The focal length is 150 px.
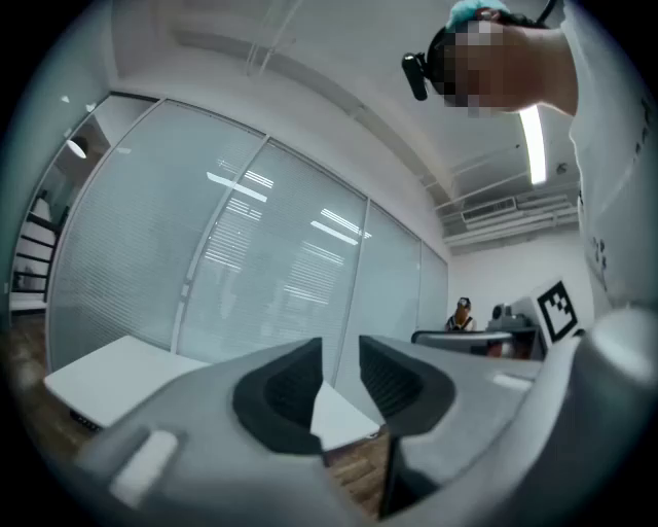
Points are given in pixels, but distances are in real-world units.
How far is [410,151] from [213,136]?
2647mm

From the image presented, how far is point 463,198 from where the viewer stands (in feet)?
7.305

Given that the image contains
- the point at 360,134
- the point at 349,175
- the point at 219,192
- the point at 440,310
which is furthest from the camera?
the point at 440,310

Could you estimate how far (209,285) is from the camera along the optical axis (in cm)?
79.0

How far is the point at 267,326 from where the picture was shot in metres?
0.948

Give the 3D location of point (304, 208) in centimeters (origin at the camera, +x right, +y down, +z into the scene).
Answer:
(-22.7, -45.0, 123.3)

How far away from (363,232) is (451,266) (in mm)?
2579

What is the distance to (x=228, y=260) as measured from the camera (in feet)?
2.871

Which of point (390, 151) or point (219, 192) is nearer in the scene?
point (219, 192)

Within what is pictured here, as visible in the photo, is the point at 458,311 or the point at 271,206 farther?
the point at 458,311

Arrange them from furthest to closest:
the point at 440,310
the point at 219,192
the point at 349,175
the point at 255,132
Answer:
the point at 440,310
the point at 349,175
the point at 255,132
the point at 219,192

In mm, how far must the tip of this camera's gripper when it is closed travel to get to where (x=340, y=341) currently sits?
1293

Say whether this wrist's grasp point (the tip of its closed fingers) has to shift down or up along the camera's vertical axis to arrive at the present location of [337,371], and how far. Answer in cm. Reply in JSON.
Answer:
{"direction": "down", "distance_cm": 88.5}

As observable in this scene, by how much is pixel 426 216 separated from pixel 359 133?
5.728 feet

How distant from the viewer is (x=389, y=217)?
184.6 cm

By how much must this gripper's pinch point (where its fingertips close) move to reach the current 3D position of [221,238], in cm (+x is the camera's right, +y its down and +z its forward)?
(-71.3, -21.0, 75.2)

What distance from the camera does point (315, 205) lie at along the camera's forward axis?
129.1 cm

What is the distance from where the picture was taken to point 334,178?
1.456m

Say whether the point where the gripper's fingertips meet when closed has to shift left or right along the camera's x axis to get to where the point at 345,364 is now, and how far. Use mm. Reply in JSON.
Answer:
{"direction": "right", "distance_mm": 112}

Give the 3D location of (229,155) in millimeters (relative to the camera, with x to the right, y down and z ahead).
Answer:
(-773, -807, 909)

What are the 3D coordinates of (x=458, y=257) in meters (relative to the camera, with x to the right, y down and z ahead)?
(2.673, -0.106, 2.785)

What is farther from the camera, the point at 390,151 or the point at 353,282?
the point at 390,151

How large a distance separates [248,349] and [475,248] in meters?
3.962

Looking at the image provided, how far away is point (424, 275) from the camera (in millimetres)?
2154

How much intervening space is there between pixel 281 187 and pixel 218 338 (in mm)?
1156

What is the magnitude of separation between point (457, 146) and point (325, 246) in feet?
8.031

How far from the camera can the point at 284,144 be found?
3.838 ft
